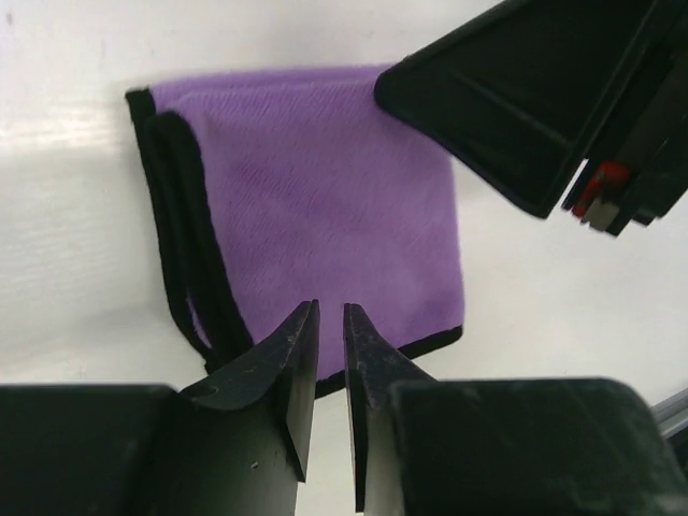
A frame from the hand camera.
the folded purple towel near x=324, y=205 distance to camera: 192 millimeters.
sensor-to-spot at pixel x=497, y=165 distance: 136 millimeters.
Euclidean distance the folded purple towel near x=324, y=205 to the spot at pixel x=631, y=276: 273 millimeters.
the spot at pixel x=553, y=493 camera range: 29 millimeters.
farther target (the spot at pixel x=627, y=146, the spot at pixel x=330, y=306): The spot at pixel x=330, y=306.
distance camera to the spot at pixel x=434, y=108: 143 millimeters.
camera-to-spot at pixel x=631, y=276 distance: 327 millimeters.
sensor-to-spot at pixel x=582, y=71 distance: 109 millimeters.
